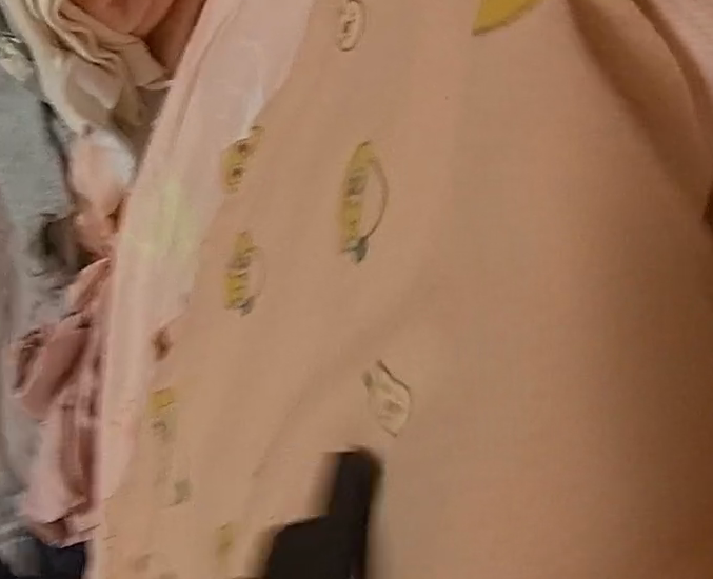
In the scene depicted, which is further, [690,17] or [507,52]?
[507,52]

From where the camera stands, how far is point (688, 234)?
7.5 centimetres

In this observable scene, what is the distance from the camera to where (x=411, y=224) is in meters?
0.123

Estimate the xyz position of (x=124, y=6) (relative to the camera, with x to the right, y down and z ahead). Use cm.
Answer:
(-13.2, -15.7, 32.1)

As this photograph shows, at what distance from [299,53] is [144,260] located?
0.717ft

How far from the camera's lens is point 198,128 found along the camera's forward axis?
0.290 m

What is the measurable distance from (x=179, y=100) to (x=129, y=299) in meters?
0.135

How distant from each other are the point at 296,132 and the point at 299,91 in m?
0.013

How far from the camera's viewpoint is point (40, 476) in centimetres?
51.1

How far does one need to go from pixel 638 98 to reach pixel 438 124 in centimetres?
4.2

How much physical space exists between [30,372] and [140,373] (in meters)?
0.235

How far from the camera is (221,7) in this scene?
0.275 meters

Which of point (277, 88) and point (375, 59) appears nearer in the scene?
point (375, 59)

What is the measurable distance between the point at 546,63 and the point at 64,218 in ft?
1.530

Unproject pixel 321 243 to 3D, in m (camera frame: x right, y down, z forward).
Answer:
(-0.009, -0.011, 0.157)

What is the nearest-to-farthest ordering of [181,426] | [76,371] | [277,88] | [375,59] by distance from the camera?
[375,59]
[277,88]
[181,426]
[76,371]

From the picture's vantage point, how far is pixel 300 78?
0.598 ft

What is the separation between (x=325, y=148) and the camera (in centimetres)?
16.1

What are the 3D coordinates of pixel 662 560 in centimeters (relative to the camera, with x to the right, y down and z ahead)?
(3.5, 3.2, 6.5)

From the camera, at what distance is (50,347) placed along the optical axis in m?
0.523

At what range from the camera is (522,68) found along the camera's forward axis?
96 millimetres

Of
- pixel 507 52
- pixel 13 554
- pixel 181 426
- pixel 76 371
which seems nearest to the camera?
pixel 507 52

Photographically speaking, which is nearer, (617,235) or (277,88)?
(617,235)
